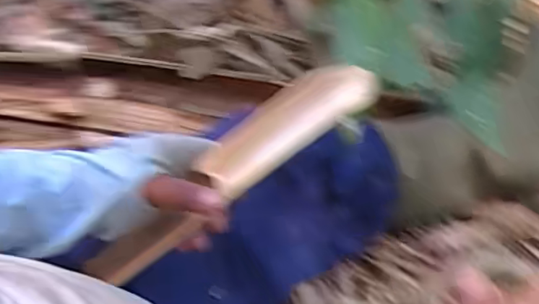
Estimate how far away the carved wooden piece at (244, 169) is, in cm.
46.7
